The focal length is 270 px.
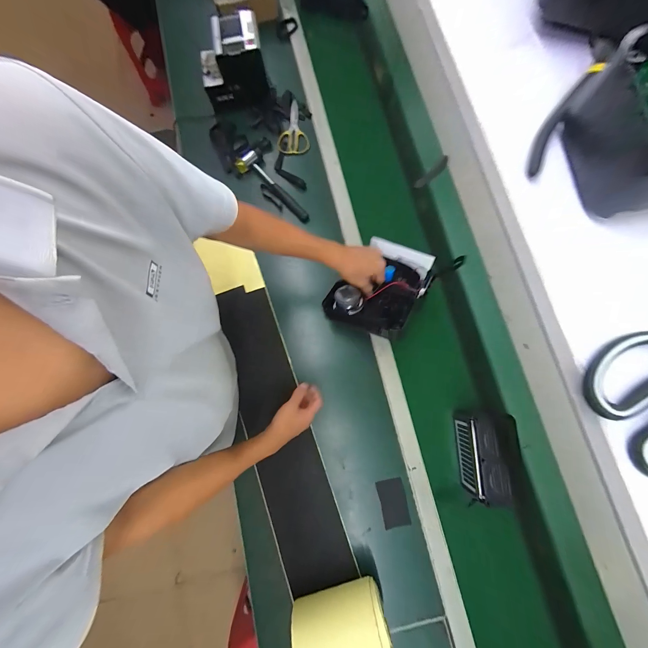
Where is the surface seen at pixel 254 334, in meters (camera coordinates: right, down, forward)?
(-0.172, 0.027, 0.681)

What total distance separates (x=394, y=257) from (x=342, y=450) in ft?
1.51

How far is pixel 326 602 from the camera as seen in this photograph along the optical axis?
0.53 m

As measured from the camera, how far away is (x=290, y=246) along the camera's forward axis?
480mm

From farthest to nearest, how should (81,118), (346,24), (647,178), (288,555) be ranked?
(346,24), (288,555), (81,118), (647,178)

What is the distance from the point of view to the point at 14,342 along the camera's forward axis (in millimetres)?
155

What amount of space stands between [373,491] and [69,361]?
0.63 m

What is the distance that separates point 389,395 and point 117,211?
623 mm

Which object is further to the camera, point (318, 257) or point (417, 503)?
point (417, 503)

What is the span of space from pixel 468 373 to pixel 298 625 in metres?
0.61

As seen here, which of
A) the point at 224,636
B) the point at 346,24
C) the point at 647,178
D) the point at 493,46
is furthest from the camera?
the point at 224,636

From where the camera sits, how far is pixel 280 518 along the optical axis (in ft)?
1.99

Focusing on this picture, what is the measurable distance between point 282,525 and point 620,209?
72.8 cm

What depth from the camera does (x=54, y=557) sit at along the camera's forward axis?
0.21 m

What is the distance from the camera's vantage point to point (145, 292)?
0.25 m

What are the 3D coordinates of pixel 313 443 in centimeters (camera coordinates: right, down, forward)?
(-2.4, 28.4, 64.6)

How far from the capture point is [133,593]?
1162 mm

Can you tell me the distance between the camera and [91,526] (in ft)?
0.79

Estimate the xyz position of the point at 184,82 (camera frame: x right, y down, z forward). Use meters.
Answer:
(-0.584, -1.010, 1.143)

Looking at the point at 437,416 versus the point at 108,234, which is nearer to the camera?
the point at 108,234

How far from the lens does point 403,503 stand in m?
0.61

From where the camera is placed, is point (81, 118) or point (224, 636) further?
point (224, 636)

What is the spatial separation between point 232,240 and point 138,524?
433 millimetres
